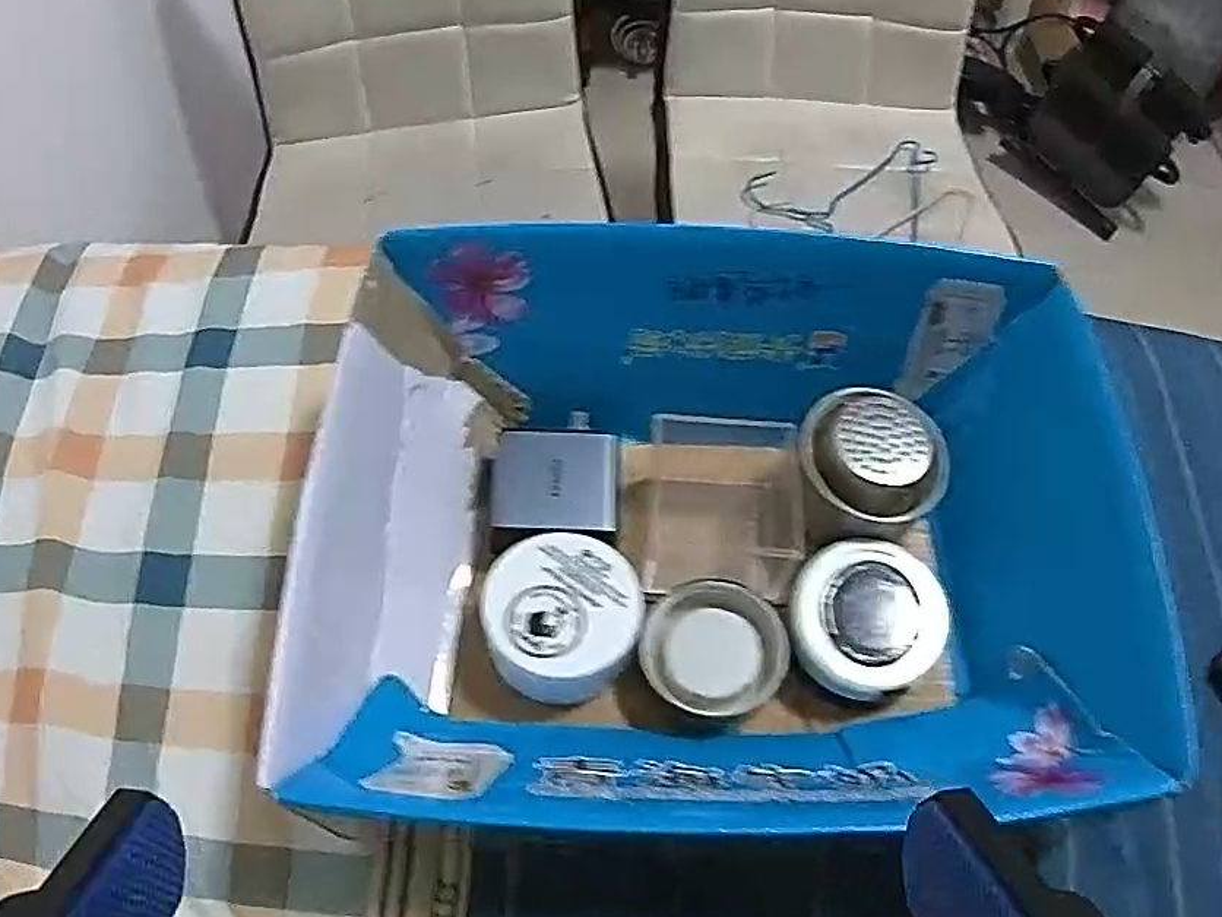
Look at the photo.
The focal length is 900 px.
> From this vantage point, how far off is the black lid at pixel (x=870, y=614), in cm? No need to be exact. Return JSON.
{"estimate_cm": 37}
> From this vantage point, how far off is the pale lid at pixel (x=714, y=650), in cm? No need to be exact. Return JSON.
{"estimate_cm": 38}
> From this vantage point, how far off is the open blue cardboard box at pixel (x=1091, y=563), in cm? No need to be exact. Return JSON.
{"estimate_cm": 32}
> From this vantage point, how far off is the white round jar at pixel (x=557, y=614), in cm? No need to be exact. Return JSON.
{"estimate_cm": 37}
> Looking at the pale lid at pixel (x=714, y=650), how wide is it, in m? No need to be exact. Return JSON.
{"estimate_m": 0.06}
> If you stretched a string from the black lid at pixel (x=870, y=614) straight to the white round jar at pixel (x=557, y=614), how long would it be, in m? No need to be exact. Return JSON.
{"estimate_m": 0.14}
